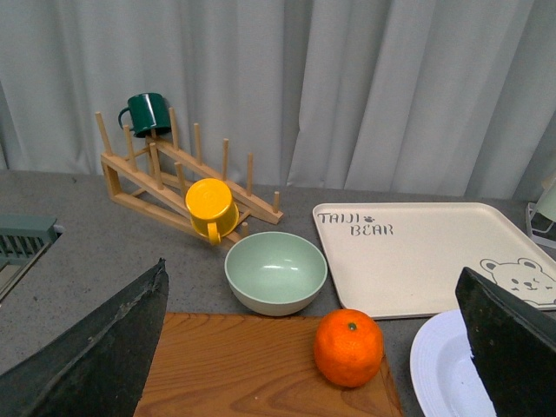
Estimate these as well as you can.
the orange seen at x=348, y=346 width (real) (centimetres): 7.2
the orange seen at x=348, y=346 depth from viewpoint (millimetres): 341
